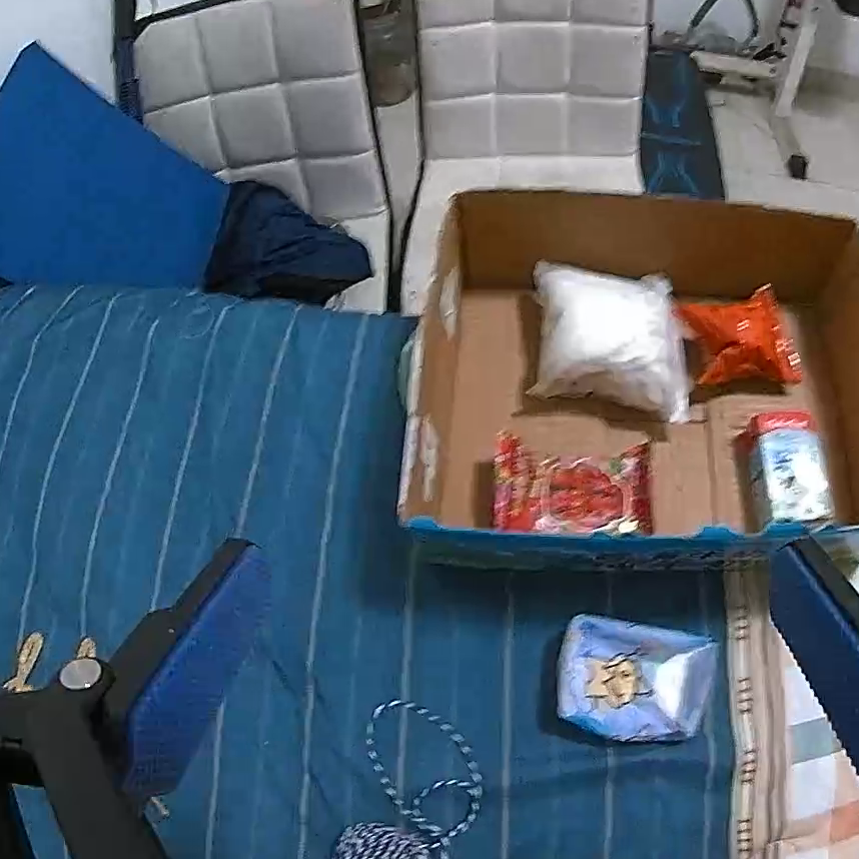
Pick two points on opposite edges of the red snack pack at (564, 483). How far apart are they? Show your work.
Real span ≈ 10.4 cm
Opposite edges: (495, 481), (648, 486)
Apparent span = sqrt((648 - 495)^2 + (486 - 481)^2) = 153 px
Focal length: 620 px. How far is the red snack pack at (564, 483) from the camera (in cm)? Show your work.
Distance from the camera = focal length * real span / apparent span = 620 * 10.4 / 153 = 42.1 cm
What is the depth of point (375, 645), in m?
0.367
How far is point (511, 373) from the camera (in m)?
0.476
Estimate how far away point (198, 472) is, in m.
0.423
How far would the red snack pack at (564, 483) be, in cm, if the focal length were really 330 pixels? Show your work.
Distance from the camera = focal length * real span / apparent span = 330 * 10.4 / 153 = 22.4 cm
